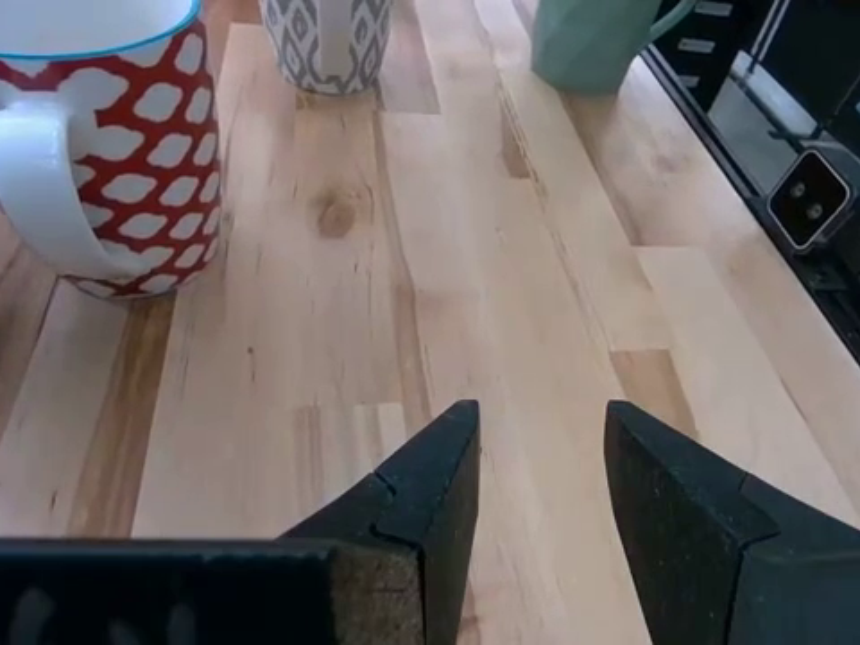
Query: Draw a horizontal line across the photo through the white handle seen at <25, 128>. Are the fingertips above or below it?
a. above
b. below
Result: b.
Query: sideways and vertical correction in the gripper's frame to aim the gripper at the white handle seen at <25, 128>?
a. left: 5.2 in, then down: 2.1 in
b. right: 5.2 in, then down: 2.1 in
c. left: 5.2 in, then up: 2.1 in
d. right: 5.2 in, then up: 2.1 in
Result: c.
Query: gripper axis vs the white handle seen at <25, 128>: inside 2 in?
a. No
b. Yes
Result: a.
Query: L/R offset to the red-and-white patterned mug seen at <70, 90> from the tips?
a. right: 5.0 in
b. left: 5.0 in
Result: b.
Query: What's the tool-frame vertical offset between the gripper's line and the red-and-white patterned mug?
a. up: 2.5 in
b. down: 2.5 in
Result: a.
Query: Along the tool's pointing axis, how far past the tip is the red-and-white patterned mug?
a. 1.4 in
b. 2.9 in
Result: b.
